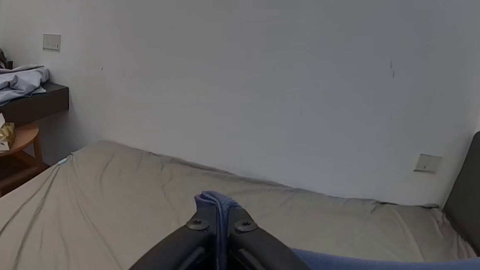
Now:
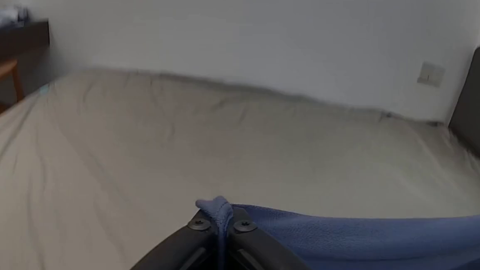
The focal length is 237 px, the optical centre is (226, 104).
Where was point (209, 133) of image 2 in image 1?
hidden
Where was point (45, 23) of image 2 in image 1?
[65, 89]
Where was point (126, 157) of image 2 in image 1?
[139, 250]
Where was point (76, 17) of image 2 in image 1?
[95, 90]
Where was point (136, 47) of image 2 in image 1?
[150, 130]
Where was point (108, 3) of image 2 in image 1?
[127, 85]
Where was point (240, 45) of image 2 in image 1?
[247, 140]
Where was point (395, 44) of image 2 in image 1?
[393, 140]
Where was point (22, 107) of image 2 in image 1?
[43, 179]
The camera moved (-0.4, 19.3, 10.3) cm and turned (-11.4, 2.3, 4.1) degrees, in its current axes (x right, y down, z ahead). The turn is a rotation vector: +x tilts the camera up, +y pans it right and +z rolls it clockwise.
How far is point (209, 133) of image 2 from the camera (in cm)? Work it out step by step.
In image 1: hidden, so can't triangulate
Depth ~ 69.5 cm
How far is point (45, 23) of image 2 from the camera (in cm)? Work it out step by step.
In image 1: (65, 89)
Lens distortion: too large to triangulate
Depth ~ 100.4 cm
